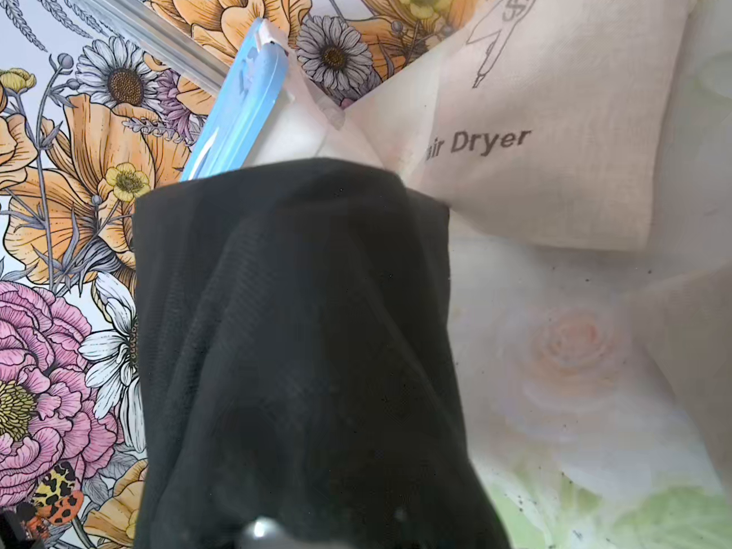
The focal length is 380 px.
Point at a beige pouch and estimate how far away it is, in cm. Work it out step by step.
Pixel: (549, 138)
Edges: (443, 61), (666, 104)
Size in the image = sqrt((666 - 443)**2 + (104 - 61)**2) = 227 px
True size ~ 14.0 cm
Distance = focal length * true size / size in the image = 380 * 14.0 / 227 = 23.4 cm
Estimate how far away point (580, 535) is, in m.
0.191
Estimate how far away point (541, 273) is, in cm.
25.3
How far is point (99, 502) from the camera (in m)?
0.595
